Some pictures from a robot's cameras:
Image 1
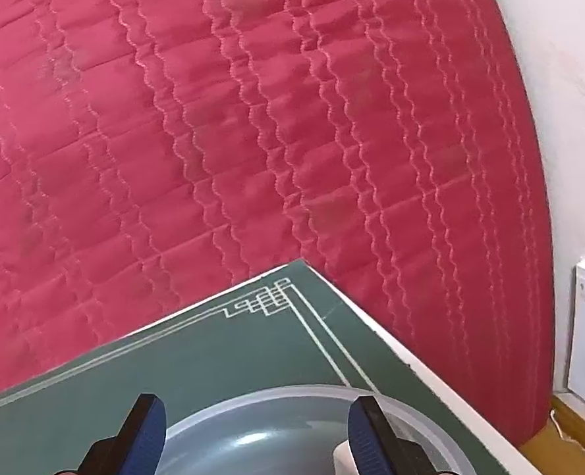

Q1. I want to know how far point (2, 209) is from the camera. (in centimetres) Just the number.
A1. 41.6

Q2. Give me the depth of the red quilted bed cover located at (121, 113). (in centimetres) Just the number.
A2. 44.2

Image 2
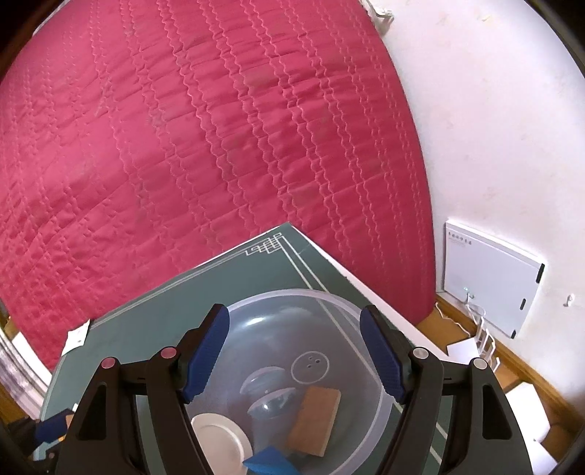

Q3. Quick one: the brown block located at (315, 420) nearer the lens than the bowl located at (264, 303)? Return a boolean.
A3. True

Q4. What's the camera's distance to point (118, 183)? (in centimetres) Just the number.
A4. 38.0

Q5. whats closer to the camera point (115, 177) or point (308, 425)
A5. point (308, 425)

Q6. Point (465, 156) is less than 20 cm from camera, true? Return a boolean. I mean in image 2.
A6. False

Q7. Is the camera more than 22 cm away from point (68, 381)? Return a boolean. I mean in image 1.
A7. True

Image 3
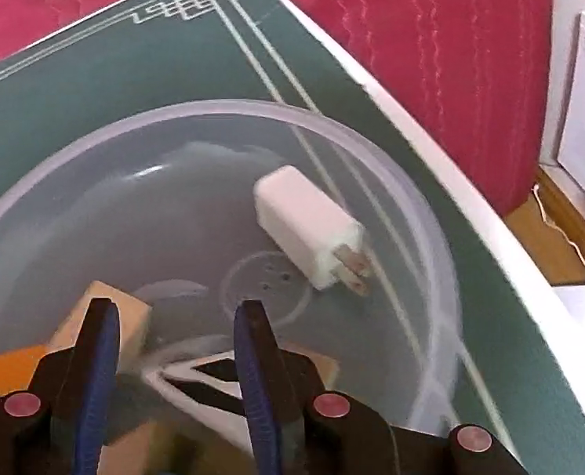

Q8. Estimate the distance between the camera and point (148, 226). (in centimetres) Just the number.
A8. 22.8

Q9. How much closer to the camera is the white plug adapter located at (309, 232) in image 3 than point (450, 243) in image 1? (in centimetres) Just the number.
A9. 42.0

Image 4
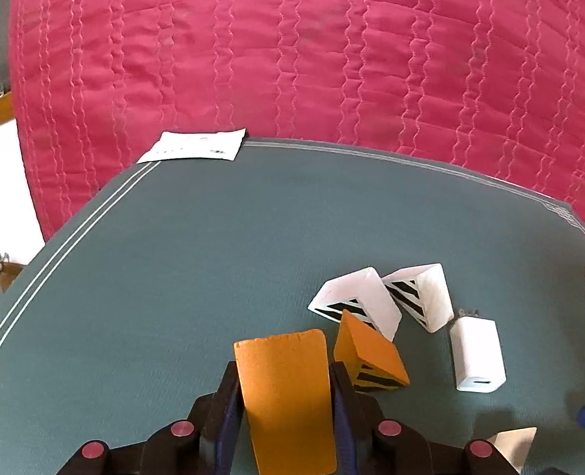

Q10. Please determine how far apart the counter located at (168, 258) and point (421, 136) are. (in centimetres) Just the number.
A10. 42.7

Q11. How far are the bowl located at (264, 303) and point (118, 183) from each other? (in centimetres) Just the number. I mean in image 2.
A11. 43.6

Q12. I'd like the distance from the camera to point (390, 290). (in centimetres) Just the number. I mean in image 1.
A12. 58.3

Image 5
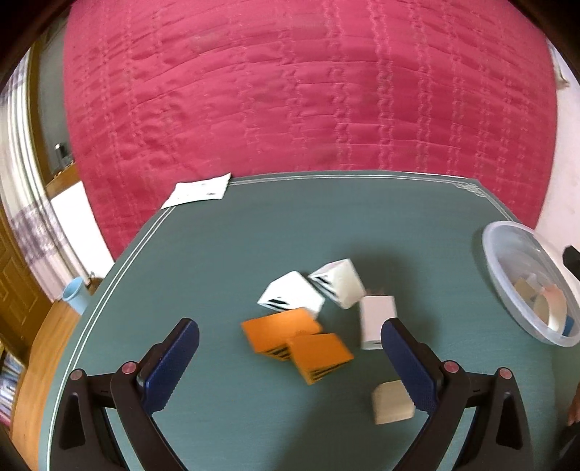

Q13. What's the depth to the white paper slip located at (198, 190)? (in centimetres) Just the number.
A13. 44.2

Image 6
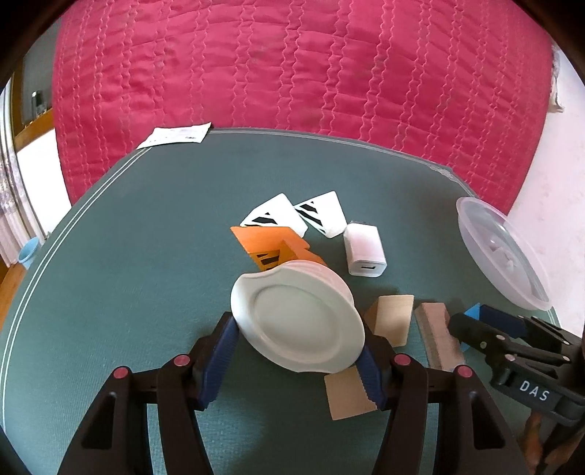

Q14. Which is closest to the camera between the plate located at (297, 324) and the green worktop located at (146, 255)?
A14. plate

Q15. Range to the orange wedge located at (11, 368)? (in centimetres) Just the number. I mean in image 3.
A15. 15.8

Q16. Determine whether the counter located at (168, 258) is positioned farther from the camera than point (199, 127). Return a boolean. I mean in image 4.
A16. False

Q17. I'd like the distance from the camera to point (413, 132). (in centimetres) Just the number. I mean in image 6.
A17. 45.9

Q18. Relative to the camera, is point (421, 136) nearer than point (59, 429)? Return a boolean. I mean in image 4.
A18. False

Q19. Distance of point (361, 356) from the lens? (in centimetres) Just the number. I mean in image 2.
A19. 18.2

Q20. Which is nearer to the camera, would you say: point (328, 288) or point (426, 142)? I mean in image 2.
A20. point (328, 288)

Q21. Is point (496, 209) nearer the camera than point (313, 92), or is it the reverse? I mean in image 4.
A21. point (496, 209)

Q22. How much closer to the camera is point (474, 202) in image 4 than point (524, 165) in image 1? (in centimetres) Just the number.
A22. 26.7

